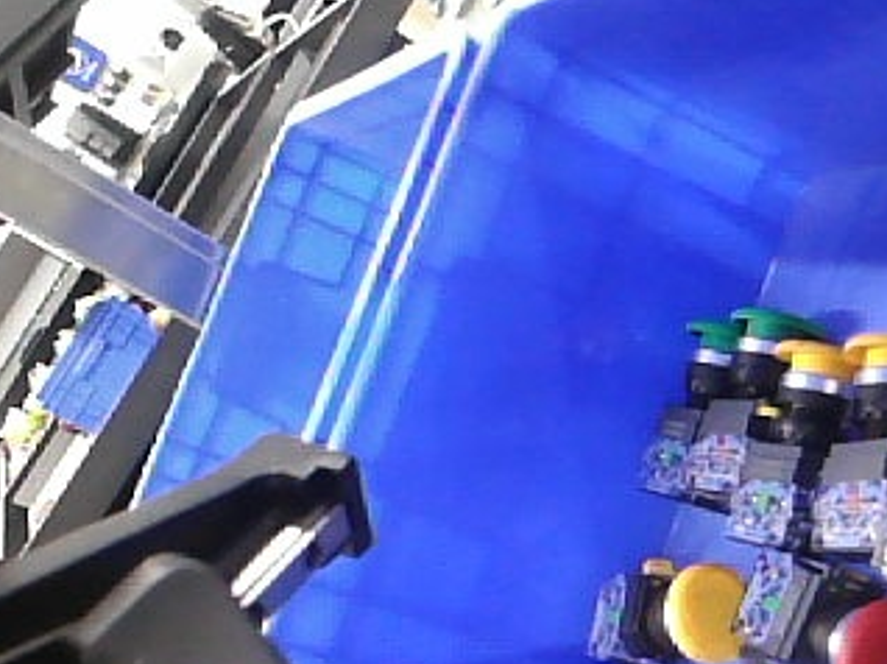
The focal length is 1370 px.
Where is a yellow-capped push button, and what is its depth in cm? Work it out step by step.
Pixel: (701, 604)
Opposite edges: (704, 564), (704, 662)
Span in pixels = 662 - 564 = 98 px
Actual span ~ 3.6 cm
Distance from the camera = focal length * actual span / span in pixels = 1370 * 3.6 / 98 = 50.3 cm
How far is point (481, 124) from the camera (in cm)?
55.6
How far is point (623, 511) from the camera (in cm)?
58.9
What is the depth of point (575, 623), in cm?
58.3
